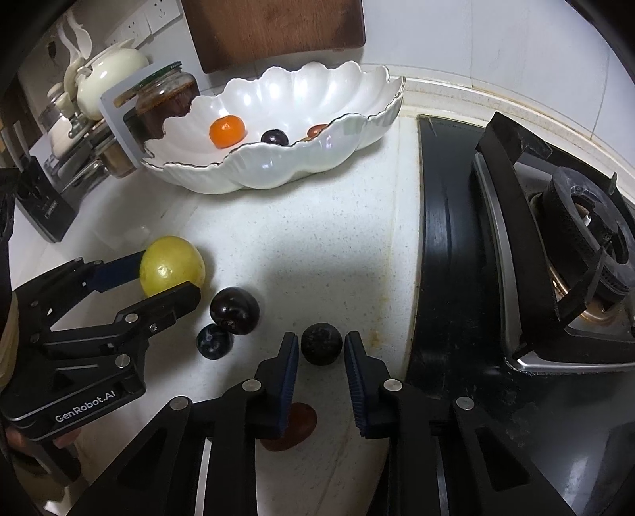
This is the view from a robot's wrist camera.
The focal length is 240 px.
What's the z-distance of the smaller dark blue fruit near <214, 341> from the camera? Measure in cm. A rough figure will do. 13 cm.
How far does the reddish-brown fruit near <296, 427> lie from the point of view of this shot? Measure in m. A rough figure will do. 0.10 m.
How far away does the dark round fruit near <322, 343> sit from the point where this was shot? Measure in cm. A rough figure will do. 12 cm.
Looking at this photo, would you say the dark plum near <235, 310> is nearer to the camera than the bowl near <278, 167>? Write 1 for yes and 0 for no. 1
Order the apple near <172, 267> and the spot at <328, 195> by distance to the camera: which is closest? The apple near <172, 267>.
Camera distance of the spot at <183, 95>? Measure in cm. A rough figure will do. 23 cm.
